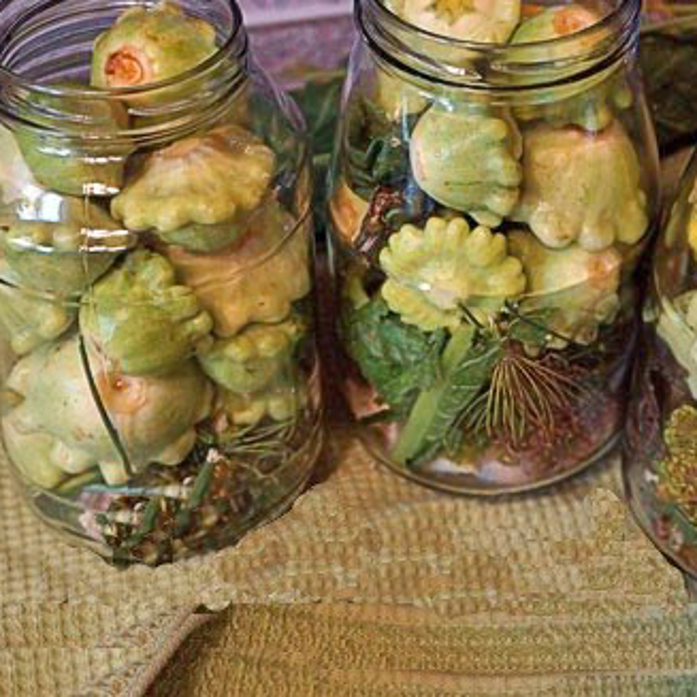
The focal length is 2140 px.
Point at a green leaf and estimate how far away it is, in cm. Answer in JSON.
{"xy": [446, 395], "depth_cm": 61.8}
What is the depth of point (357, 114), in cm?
61.1
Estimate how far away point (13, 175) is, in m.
0.58
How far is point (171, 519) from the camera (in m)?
0.61
